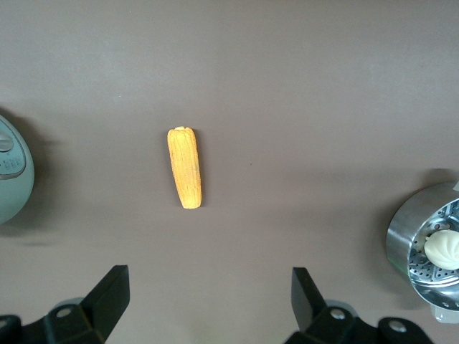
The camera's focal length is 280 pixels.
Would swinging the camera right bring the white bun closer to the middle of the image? Yes
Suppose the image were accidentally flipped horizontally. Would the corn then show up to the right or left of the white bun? Right
